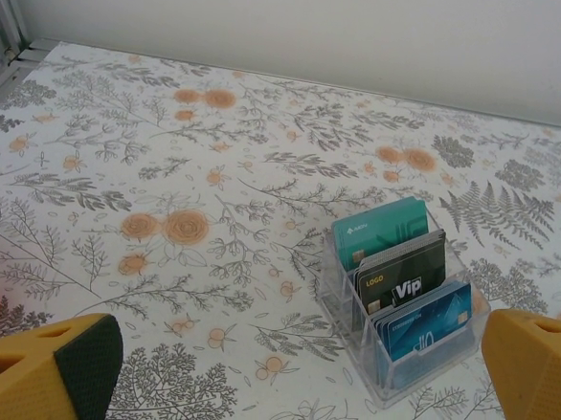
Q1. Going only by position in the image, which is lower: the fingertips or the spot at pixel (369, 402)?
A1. the spot at pixel (369, 402)

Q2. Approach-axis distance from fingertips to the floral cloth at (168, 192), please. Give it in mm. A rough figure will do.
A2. 260

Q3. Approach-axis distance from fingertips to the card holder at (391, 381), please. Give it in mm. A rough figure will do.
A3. 110

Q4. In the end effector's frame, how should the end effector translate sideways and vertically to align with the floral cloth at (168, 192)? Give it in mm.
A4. left 127, then down 87

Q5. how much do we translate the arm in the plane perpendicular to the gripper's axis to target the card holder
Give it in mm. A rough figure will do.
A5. right 65, then down 160

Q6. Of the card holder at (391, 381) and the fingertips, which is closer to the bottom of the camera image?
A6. the card holder at (391, 381)

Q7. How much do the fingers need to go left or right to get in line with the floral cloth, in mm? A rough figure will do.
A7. left 127

